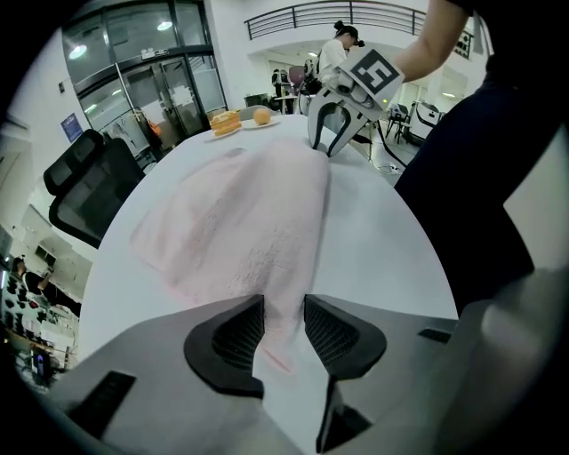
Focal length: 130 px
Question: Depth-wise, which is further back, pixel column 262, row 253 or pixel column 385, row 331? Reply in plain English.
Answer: Checking pixel column 262, row 253 against pixel column 385, row 331, the farther from the camera turns out to be pixel column 262, row 253.

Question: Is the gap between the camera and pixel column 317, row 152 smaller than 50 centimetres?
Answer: yep

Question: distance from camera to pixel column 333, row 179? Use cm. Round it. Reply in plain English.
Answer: The estimated depth of pixel column 333, row 179 from the camera is 20 centimetres.

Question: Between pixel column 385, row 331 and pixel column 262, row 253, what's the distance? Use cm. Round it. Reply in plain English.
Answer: The vector from pixel column 385, row 331 to pixel column 262, row 253 has a length of 11 centimetres.

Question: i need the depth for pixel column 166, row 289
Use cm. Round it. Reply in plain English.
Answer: The range from the camera to pixel column 166, row 289 is 12 centimetres.

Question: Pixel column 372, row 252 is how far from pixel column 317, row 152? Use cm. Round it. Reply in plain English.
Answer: The Euclidean distance from pixel column 317, row 152 to pixel column 372, row 252 measures 20 centimetres.

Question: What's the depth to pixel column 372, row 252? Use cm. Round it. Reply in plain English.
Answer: Seen from the camera, pixel column 372, row 252 lies at a depth of 13 centimetres.

